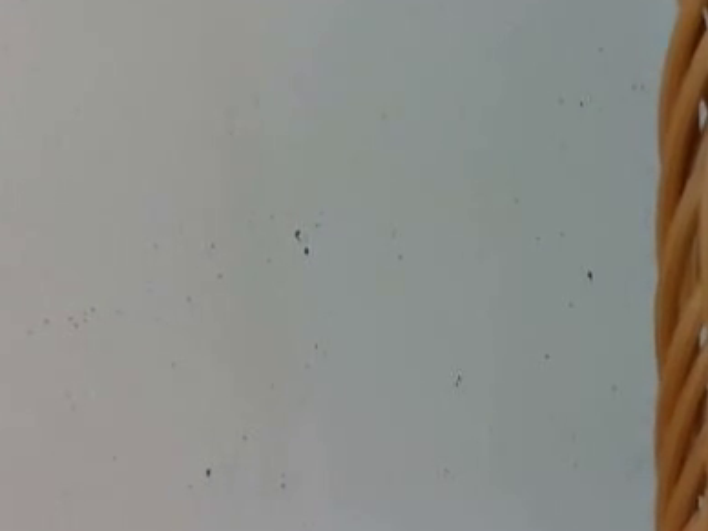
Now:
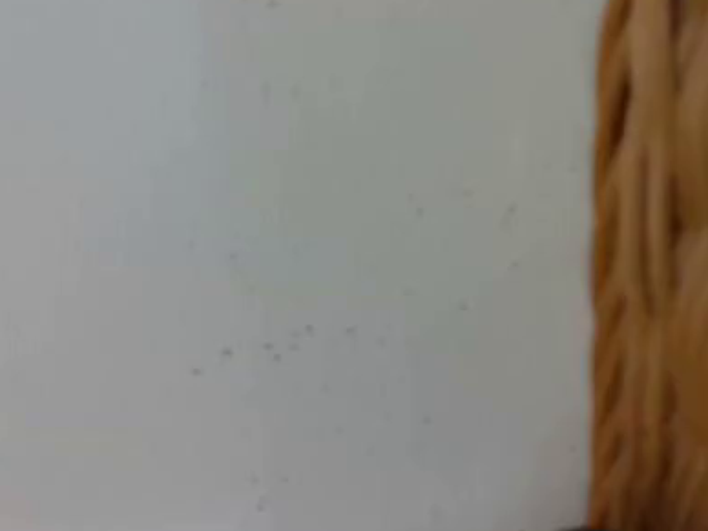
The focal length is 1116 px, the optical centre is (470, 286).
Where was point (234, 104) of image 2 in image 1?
[41, 200]
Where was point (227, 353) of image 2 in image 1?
[43, 325]
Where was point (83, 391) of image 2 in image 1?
out of view
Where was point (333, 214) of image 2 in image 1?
[98, 253]
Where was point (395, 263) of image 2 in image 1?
[136, 279]
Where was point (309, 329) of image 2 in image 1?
[89, 313]
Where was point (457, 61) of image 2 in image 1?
[164, 174]
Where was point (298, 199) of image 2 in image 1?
[78, 246]
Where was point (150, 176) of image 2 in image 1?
out of view
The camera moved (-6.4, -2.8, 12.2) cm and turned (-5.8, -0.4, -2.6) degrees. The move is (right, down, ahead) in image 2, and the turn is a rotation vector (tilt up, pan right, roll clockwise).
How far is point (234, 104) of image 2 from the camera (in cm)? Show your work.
In image 1: (41, 200)
Lens distortion: small
With the camera's turn undone = (41, 200) rotated by (5.8, 0.4, 2.6) degrees = (51, 66)
Shift in x = 51 − 234 = -183 px
Pixels from centre = 51 − 470 = -419 px
Depth = (focal length × move right − pixels from centre × move ahead) ÷ shift = (1116 × (-6.4) − (-419) × 12.2) ÷ (-183) = (-7142.4 − (-5111.8)) ÷ (-183) = -2030.6 ÷ (-183) = 11.1 cm
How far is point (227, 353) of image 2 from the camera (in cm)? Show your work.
In image 1: (43, 325)
Lens distortion: small
With the camera's turn undone = (43, 325) rotated by (5.8, 0.4, 2.6) degrees = (52, 193)
Shift in x = 52 − 227 = -175 px
Pixels from centre = 52 − 470 = -418 px
Depth = (focal length × move right − pixels from centre × move ahead) ÷ shift = (1116 × (-6.4) − (-418) × 12.2) ÷ (-175) = (-7142.4 − (-5099.6)) ÷ (-175) = -2042.8 ÷ (-175) = 11.7 cm
